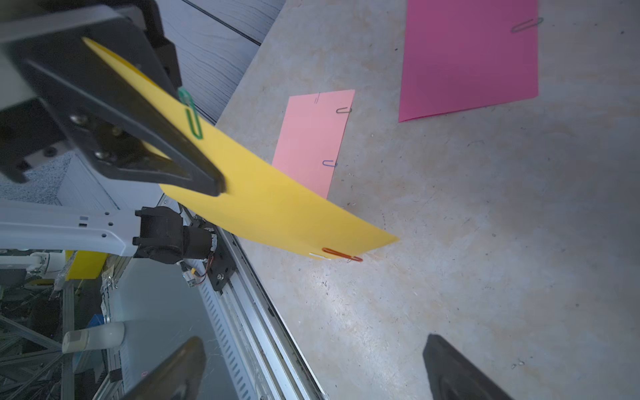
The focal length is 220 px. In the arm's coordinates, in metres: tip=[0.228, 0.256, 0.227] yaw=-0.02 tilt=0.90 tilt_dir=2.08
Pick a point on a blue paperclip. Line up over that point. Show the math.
Blue paperclip: pixel (328, 163)
Going straight down, the gripper lands at: (412, 303)
Error right in the image: about -0.109 m
Error up in the image: about 0.195 m
Image right, in the arm's axes = (cos(yaw), sin(yaw)) = (cos(-0.02), sin(-0.02)) = (1.000, -0.020)
Image up, in the arm's axes = (-sin(yaw), cos(yaw)) = (0.020, 1.000)
Move = error right * image right + error up * image up = -0.109 * (1.000, -0.020) + 0.195 * (0.020, 1.000) = (-0.105, 0.197) m
Goal = tip + move = (0.228, 0.256) + (-0.105, 0.197) = (0.123, 0.453) m
Length of the move = sqrt((-0.105)^2 + 0.197^2) = 0.223 m
Lined up already (within 0.02 m)? 0.223 >= 0.02, so no
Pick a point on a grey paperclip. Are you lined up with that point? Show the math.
Grey paperclip: pixel (344, 110)
Going straight down, the gripper lands at: (412, 303)
Error right in the image: about -0.078 m
Error up in the image: about 0.276 m
Image right, in the arm's axes = (cos(yaw), sin(yaw)) = (cos(-0.02), sin(-0.02)) = (1.000, -0.020)
Image up, in the arm's axes = (-sin(yaw), cos(yaw)) = (0.020, 1.000)
Move = error right * image right + error up * image up = -0.078 * (1.000, -0.020) + 0.276 * (0.020, 1.000) = (-0.072, 0.278) m
Goal = tip + move = (0.228, 0.256) + (-0.072, 0.278) = (0.156, 0.534) m
Length of the move = sqrt((-0.072)^2 + 0.278^2) = 0.287 m
Lined up (within 0.02 m)? 0.287 >= 0.02, so no
